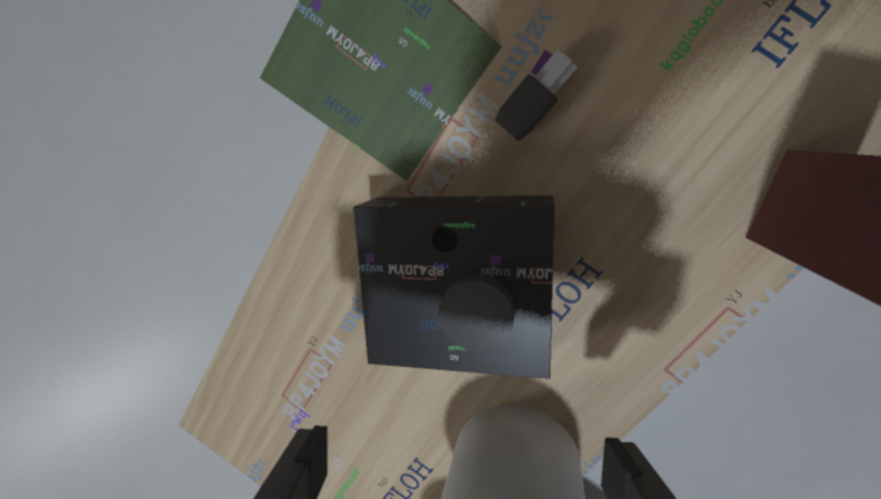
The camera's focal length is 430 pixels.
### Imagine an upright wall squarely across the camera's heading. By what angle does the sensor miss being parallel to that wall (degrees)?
70 deg

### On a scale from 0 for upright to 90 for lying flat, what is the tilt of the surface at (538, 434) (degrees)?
0 deg

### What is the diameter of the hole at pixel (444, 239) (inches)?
0.5 inches

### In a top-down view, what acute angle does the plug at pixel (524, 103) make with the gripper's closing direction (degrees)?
52 deg

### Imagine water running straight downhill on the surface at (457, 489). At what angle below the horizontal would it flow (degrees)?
90 deg

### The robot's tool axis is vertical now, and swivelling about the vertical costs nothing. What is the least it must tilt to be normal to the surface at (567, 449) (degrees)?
90 deg

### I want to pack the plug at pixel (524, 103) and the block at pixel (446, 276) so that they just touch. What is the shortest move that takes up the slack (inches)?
1.1 inches

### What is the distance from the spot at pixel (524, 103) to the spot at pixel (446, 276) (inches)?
3.4 inches

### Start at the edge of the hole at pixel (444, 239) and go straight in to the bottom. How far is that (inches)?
0.8 inches

